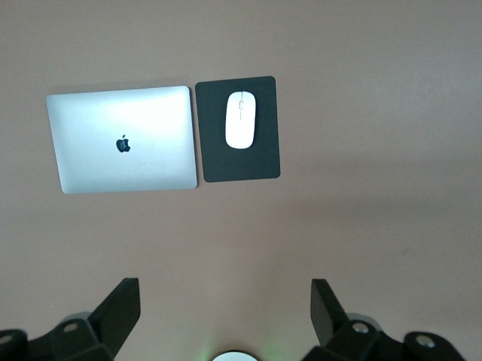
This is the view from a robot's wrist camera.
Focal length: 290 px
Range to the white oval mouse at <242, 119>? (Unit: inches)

The depth is 23.0 in.

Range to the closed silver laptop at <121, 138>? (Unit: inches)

The depth is 24.1 in.

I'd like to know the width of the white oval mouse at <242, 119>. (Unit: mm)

About 58 mm.

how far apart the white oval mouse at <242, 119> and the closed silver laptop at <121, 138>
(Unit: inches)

About 10.1 in, straight-line.

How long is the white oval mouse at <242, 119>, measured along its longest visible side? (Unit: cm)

Probably 11.4 cm.

